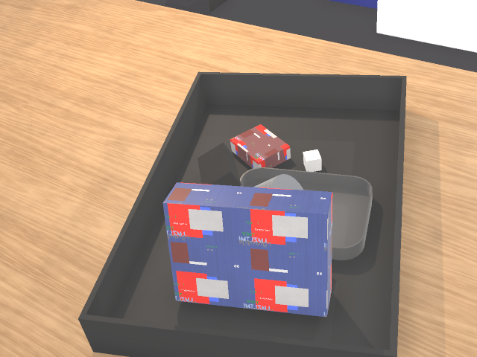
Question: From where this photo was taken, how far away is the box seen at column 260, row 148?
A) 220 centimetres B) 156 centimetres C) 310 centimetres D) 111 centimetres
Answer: D

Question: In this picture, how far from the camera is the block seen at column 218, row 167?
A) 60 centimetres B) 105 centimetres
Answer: B

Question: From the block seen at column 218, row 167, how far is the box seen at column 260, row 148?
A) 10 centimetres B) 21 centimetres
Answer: A

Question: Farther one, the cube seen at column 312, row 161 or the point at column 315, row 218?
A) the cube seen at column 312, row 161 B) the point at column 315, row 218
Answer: A

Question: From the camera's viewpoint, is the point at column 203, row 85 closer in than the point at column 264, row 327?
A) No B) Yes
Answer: A

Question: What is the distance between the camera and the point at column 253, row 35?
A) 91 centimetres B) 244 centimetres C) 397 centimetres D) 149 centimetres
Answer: D

